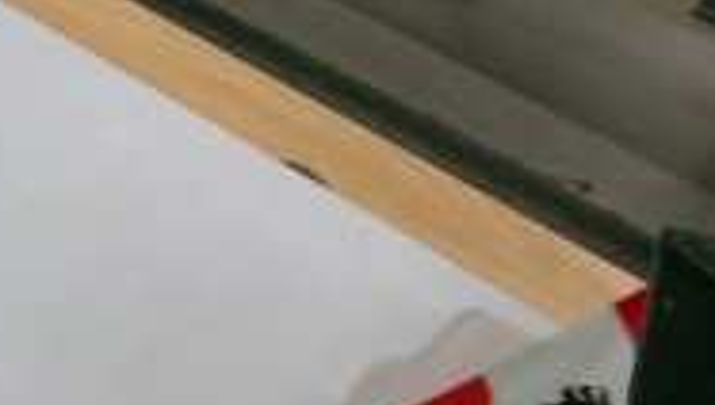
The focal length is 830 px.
### is the spot at pixel (380, 116) closer than 0.65 metres to the camera
True or false?
false

### Report the point-to-point distance between the spot at pixel (384, 219) and the spot at pixel (28, 1). (in m) A rough figure will do.
0.3 metres

### Give the depth of the spot at pixel (28, 1) relative to the camera. (in m) A rough figure will do.
0.5 metres

### Is the spot at pixel (655, 154) in excess of 0.93 metres from the lens? True or false?
true

